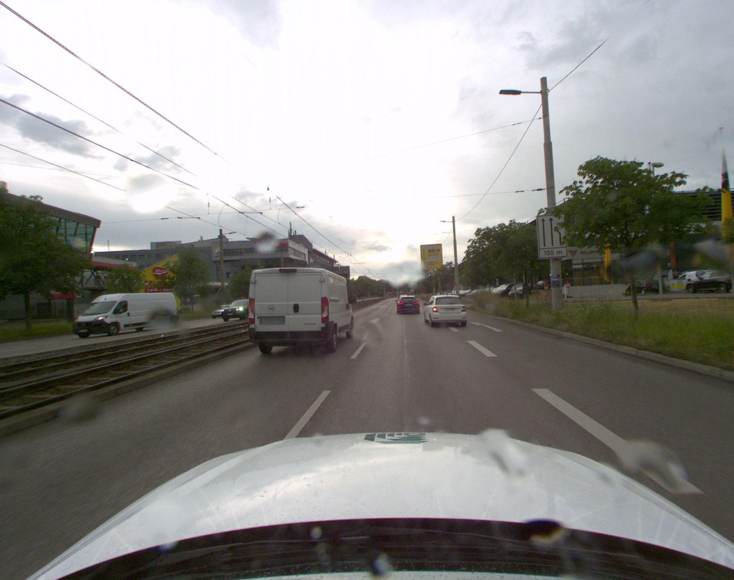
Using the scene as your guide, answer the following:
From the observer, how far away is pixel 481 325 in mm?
16776

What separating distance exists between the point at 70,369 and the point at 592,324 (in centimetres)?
1451

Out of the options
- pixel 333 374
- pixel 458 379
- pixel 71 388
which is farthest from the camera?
pixel 71 388

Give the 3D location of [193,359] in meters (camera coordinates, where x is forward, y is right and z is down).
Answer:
(9.93, -4.41, 1.77)

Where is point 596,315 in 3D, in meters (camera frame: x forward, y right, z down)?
(12.41, 7.97, 0.86)

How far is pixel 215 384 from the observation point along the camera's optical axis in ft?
21.9

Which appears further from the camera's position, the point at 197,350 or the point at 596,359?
the point at 197,350

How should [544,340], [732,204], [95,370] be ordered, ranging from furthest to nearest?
[732,204] > [544,340] > [95,370]

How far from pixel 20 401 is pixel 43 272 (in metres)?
25.1

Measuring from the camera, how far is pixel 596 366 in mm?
7032

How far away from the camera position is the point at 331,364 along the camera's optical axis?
27.2 ft

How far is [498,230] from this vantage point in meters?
20.7

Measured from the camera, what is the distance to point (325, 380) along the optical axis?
6716 millimetres

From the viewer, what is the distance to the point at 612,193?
10.2 metres

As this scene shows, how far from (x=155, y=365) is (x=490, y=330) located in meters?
11.3

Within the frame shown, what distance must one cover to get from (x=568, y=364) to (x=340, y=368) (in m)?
4.67

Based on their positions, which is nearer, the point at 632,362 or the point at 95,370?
the point at 632,362

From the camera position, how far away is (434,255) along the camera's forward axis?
56055 mm

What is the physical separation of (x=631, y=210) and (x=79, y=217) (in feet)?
224

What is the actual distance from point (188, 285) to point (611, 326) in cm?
4426

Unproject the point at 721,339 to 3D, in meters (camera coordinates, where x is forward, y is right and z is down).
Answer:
(6.72, 6.80, 0.93)

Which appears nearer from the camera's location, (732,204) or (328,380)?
(328,380)

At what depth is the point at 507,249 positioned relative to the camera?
2008cm
